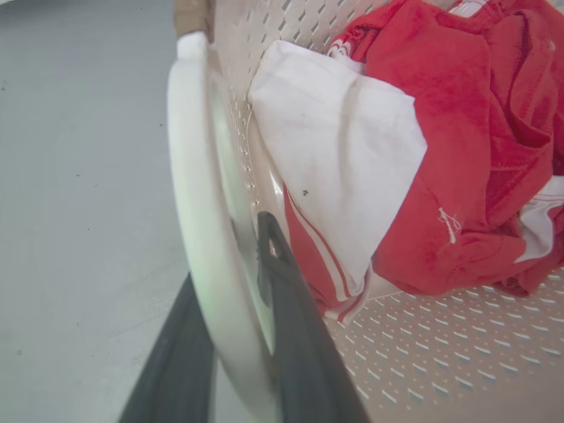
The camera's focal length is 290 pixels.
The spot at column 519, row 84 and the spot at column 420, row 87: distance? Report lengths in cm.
6.8

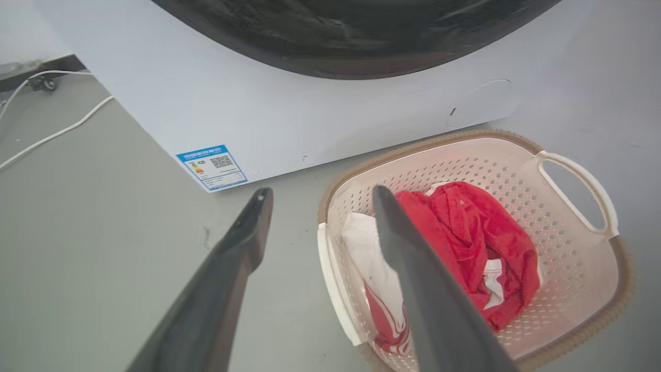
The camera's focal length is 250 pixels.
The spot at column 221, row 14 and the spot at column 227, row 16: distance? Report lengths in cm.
0.5

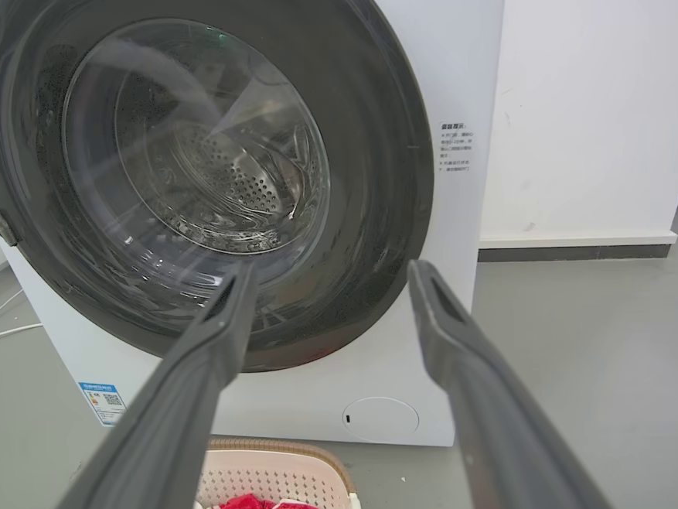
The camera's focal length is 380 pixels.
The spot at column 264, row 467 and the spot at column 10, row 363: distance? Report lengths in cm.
83.4

